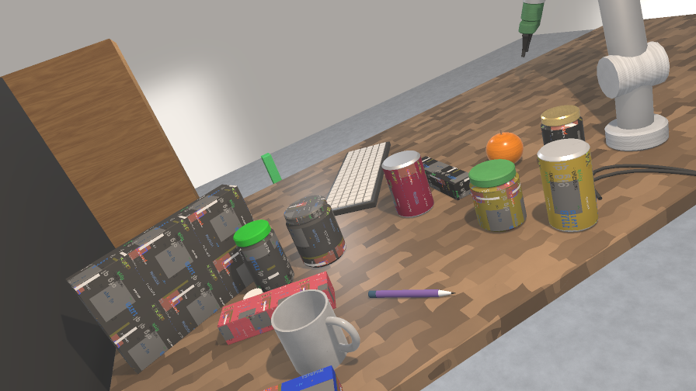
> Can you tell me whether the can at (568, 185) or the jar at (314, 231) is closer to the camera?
The can
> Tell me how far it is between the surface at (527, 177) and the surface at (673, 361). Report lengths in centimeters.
Approximately 100.7 cm
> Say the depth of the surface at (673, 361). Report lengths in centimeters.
Approximately 133.5 cm
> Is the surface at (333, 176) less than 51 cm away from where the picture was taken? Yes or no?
No
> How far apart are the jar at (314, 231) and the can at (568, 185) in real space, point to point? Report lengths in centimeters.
Approximately 39.3 cm
